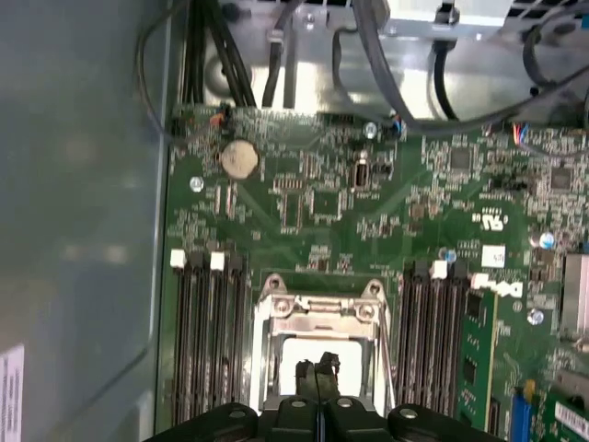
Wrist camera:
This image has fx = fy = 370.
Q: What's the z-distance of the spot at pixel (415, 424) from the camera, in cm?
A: Roughly 10.1 cm from the viewpoint.
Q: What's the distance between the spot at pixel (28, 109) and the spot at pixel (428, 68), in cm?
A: Straight line: 20.3 cm.
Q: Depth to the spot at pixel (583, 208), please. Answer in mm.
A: Its depth is about 205 mm.
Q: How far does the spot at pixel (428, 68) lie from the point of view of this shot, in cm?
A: That's 21.6 cm.
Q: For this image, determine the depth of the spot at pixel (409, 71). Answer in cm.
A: Roughly 21.7 cm.
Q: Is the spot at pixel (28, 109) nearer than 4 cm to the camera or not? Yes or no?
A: No.
